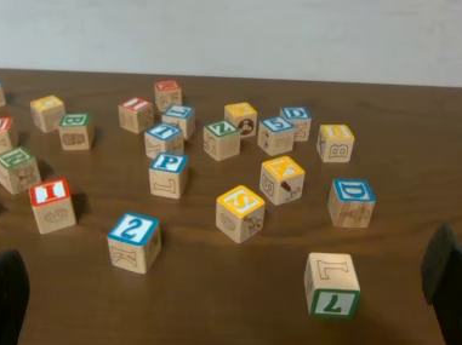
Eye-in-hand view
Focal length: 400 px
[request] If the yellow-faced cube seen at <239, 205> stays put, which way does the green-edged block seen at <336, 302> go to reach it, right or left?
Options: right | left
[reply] left
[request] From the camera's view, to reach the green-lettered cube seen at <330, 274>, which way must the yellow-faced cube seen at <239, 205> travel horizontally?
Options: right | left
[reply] right
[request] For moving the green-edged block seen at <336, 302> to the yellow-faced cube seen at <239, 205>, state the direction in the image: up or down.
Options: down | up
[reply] up
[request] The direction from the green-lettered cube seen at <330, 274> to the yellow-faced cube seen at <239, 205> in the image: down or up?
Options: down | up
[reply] up
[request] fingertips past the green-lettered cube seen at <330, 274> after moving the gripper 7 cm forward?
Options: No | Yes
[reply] No
